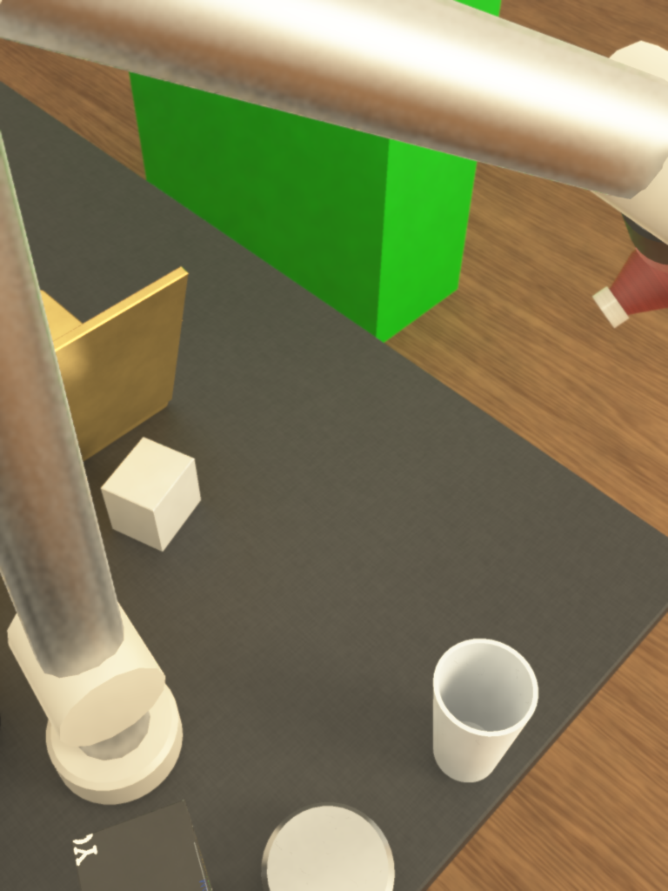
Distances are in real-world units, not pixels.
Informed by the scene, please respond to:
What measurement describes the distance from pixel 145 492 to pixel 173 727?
19.0cm

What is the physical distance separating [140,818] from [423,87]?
1.263 feet

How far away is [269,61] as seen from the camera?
30.8cm

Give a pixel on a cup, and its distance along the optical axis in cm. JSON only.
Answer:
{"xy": [479, 702], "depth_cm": 67.3}

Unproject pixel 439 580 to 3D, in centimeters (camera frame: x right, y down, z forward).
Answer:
(8.7, 11.1, 77.5)

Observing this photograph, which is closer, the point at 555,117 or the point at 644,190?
the point at 555,117

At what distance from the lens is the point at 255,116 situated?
169.1cm

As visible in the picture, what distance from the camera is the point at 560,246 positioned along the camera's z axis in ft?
6.691

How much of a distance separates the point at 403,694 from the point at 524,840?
66.7cm

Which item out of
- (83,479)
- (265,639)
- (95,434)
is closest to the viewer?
(83,479)

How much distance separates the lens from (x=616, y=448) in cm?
168.3

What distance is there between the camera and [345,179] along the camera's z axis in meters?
1.607

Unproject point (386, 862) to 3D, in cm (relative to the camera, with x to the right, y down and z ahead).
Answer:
(3.3, 26.5, 60.2)

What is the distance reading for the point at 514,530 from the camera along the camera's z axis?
80.8cm

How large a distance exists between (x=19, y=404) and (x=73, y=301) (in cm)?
63.5

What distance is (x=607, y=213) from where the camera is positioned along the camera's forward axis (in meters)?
2.116

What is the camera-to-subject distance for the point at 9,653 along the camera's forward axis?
729mm

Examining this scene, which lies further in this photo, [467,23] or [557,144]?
[557,144]
